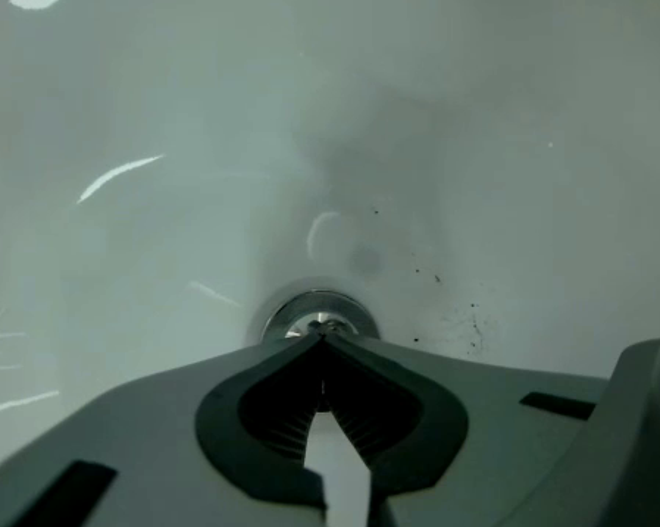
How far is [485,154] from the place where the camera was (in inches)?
9.07

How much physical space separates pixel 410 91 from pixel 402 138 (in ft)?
0.21

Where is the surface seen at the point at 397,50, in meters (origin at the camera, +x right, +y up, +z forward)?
(0.089, 0.260, 0.195)

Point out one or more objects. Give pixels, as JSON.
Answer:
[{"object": "round chrome drain stopper", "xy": [319, 313]}]

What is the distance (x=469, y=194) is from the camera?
0.23m

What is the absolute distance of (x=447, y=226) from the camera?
23.6 cm

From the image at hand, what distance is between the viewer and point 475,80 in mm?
212

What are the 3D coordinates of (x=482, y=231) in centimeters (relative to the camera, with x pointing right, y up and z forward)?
(18.8, 3.4, 24.1)

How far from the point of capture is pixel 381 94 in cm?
21.0

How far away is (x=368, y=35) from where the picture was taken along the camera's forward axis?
0.19 metres

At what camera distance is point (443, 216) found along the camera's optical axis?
0.770ft

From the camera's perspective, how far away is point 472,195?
0.23m
